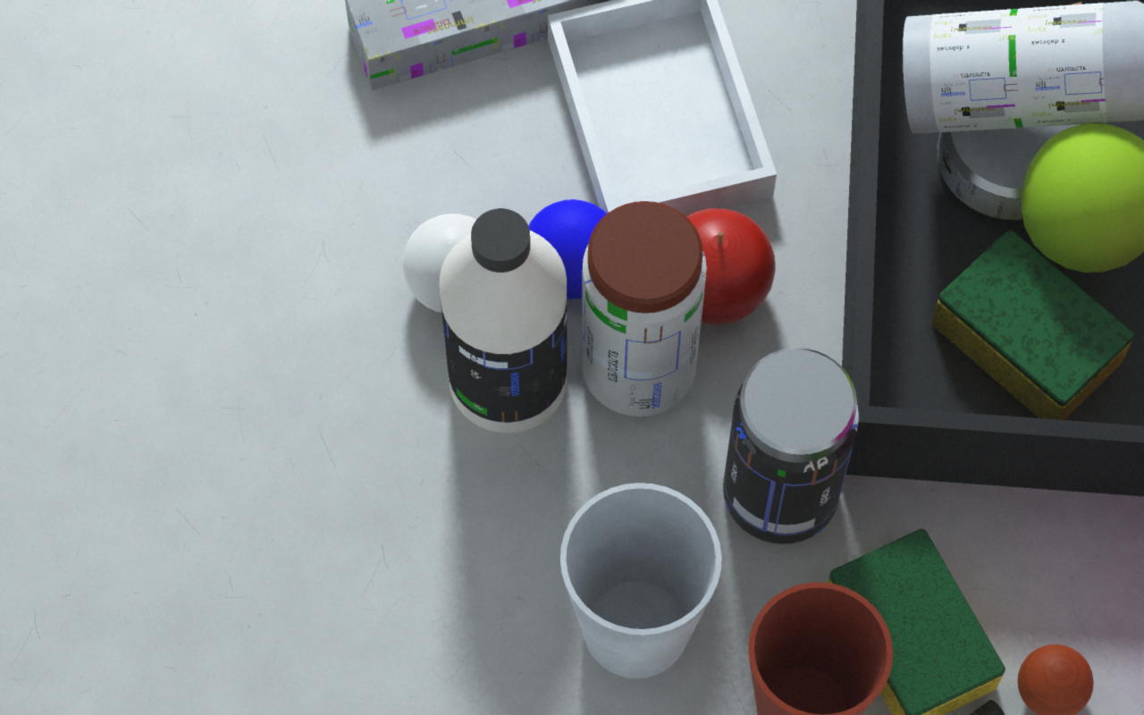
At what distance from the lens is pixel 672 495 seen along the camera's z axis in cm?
135.5

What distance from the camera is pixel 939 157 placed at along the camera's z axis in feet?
5.068

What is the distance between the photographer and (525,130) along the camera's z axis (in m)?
1.569

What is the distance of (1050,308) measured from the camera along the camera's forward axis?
4.840 feet

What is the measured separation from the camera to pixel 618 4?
1.573 meters

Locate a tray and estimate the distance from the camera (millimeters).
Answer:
(660,105), 1573 millimeters

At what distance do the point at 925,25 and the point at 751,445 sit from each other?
276 mm

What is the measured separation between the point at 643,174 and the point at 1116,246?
280 millimetres

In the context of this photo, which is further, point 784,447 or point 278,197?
point 278,197

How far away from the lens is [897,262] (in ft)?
5.019

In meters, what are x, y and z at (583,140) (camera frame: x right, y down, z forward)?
(0.007, -0.127, 1.548)

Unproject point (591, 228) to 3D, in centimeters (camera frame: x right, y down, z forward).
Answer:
(1.1, -7.2, 148.1)

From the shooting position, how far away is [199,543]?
1461 mm

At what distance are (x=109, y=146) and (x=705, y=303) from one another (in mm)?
371

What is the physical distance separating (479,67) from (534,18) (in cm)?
4.7

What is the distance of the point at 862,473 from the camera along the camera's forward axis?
147.4cm

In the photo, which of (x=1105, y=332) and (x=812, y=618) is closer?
(x=812, y=618)

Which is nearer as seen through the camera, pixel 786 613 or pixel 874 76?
pixel 786 613
